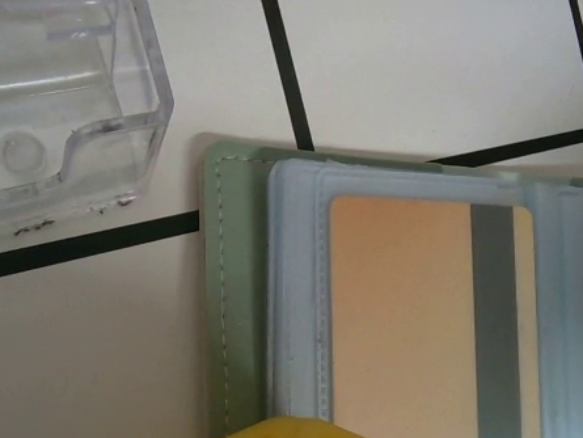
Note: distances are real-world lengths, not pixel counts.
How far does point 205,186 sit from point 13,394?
0.05 meters

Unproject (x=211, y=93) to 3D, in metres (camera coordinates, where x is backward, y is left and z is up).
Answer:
(-0.106, 0.016, 0.025)

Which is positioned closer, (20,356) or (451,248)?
(20,356)

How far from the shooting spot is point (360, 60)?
0.401ft

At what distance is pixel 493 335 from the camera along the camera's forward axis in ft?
0.38

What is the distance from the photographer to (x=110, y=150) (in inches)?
3.78

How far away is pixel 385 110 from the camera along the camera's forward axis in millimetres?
124

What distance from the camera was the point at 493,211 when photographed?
0.12 m

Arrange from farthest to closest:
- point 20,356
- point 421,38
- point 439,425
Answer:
point 421,38, point 439,425, point 20,356

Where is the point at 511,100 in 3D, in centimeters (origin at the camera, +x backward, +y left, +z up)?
(-14.2, -5.9, 3.2)

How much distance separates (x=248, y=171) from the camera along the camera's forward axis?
0.10 m

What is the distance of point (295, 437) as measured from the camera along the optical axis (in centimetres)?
8.0

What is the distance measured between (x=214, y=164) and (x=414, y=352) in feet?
0.18

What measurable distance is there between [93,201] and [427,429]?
8.1cm

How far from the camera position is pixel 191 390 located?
9.5 cm

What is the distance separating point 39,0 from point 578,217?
13.5cm

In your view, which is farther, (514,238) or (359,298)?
(514,238)
